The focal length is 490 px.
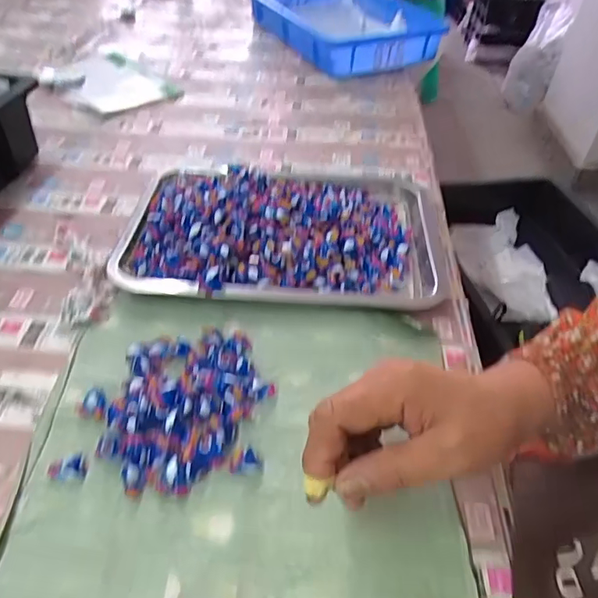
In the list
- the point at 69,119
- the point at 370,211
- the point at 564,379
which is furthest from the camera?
the point at 69,119

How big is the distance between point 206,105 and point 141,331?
0.44m

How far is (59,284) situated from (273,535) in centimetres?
30.3

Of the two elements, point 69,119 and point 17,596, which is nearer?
point 17,596

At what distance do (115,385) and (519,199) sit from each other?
33.45 inches

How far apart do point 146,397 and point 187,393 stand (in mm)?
29

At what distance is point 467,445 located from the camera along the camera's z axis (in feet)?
0.86

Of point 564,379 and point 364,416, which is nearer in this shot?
point 364,416

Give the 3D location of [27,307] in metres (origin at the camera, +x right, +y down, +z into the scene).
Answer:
(-0.241, 0.008, 0.439)

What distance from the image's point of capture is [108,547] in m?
0.30

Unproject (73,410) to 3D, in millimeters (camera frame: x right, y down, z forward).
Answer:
(-166, 82, 364)

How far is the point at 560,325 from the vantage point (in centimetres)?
33.5

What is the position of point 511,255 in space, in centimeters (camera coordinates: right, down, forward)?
(38.9, -7.9, 90.4)

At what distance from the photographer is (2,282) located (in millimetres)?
457

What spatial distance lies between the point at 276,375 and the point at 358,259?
150 mm

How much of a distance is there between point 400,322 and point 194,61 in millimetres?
651

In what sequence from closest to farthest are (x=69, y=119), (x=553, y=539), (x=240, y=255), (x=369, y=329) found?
(x=553, y=539) → (x=369, y=329) → (x=240, y=255) → (x=69, y=119)

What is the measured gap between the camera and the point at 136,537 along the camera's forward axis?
0.997ft

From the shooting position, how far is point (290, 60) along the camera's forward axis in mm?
852

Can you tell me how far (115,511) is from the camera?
1.036 feet

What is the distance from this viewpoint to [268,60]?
2.839ft

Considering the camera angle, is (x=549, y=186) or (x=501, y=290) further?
(x=549, y=186)

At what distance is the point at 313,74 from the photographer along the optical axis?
823 millimetres
